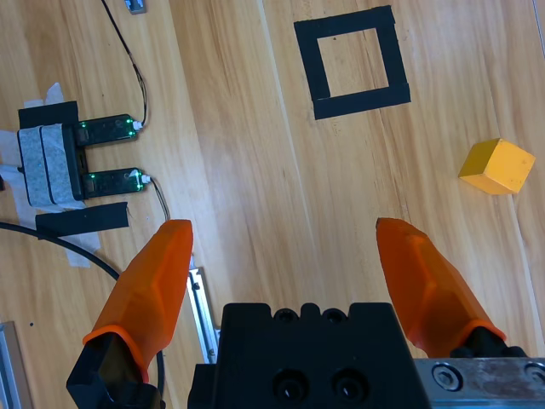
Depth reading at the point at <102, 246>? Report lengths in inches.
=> about 12.9 in
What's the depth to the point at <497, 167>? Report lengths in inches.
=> about 12.1 in
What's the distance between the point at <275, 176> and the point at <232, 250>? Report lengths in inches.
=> about 3.4 in
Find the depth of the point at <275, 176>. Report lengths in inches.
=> about 13.2 in
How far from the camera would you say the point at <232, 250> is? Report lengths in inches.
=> about 13.1 in
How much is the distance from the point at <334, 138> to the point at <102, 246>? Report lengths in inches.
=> about 10.0 in
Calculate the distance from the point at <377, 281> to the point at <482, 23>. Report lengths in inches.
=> about 11.5 in
